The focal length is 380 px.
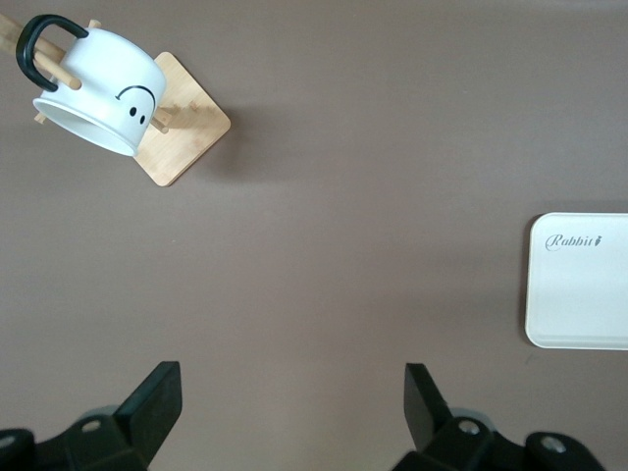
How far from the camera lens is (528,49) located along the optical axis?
1.934ft

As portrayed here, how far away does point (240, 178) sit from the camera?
2.052 feet

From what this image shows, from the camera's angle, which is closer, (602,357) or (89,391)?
(602,357)

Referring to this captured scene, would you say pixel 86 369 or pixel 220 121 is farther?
pixel 86 369

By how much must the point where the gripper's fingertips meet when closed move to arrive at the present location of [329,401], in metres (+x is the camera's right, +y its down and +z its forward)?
(0.031, 0.214, 0.481)

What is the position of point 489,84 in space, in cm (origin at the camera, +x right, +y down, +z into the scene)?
(27.2, -24.5, 59.6)

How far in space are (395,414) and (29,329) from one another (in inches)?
25.73

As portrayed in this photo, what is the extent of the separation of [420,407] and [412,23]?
62.6 cm

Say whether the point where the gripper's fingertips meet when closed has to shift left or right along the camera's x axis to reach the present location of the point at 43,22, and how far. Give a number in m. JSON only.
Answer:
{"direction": "left", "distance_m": 0.212}

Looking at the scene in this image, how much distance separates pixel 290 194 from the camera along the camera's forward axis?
0.623m

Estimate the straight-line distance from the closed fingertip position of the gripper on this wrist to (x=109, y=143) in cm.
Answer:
35.2

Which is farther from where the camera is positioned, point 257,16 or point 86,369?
point 86,369

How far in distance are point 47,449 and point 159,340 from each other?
596mm

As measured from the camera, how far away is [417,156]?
0.609 metres

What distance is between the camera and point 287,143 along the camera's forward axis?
0.618 meters

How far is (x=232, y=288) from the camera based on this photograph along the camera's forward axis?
0.640 m

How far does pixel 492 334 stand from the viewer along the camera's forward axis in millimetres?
623

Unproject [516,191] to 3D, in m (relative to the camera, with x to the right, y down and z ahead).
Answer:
(0.319, -0.077, 0.605)

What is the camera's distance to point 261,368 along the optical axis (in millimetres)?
647

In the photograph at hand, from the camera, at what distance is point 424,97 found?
60.2 centimetres

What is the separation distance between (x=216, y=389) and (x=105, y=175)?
0.410 meters

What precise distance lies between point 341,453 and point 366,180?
468 mm

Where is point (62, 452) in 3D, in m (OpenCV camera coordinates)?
(-0.067, 0.056, 0.100)

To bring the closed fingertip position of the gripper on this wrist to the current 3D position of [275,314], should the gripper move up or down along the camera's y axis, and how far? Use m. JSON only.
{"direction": "down", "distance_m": 0.063}

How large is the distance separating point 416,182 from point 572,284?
30.1cm
